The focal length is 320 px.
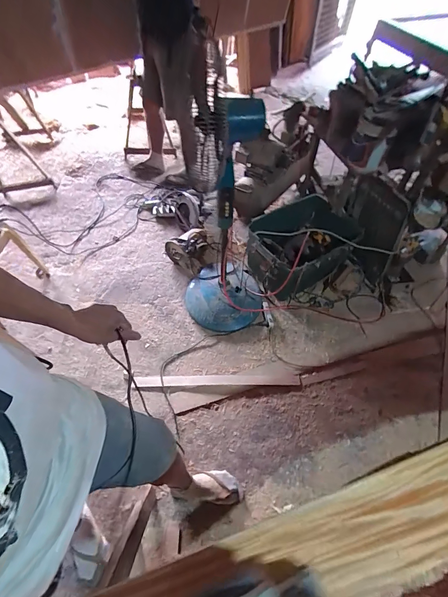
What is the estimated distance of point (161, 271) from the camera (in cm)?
173.2

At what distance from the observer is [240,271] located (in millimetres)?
1728

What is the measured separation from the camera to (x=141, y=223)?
1921 mm

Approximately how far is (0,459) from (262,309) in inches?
52.47

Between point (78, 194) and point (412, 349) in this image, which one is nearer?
point (412, 349)

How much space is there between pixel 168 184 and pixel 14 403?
6.427ft

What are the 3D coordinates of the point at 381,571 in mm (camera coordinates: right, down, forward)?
(246, 426, 492)

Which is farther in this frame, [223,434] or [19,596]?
[223,434]

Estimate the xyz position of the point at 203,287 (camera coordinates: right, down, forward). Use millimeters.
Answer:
(-106, -57, 1616)

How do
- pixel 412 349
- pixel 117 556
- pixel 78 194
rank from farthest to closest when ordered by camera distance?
pixel 78 194, pixel 412 349, pixel 117 556

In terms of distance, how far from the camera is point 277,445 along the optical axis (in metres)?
1.271

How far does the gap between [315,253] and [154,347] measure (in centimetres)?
91.0

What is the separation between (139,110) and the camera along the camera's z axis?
2374 millimetres

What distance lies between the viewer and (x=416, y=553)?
507 mm

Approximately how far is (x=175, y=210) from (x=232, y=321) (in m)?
0.804

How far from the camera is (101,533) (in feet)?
3.492

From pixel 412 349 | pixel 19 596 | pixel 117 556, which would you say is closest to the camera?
pixel 19 596

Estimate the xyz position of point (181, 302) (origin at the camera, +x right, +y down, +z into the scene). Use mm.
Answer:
(-220, 22, 1620)

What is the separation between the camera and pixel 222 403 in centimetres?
134.5

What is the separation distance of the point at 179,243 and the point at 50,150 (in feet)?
4.560

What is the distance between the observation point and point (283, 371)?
143.0cm

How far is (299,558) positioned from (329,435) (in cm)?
85.8
